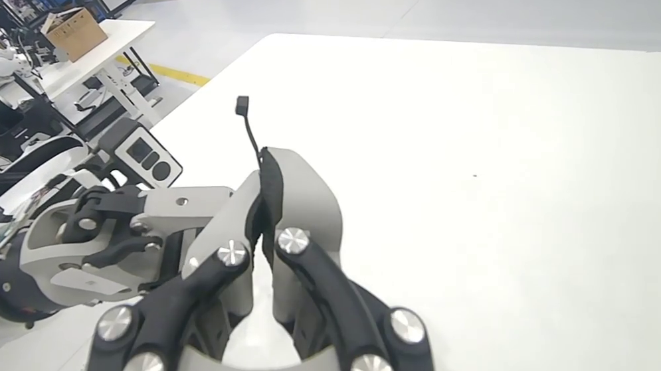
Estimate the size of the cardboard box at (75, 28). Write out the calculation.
True span ~ 22.7 cm
Edge pixels: (53, 45), (92, 16)
Span in the image = sqrt((92 - 53)**2 + (45 - 16)**2) = 49 px
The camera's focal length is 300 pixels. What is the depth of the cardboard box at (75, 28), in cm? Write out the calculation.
Depth = focal length * true span / span in the image = 300 * 22.7 / 49 = 139.0 cm
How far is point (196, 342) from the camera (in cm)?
7.2
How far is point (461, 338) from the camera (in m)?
0.226
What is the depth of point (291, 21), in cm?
226.1
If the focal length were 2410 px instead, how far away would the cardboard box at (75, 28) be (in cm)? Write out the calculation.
Depth = focal length * true span / span in the image = 2410 * 22.7 / 49 = 1116.5 cm
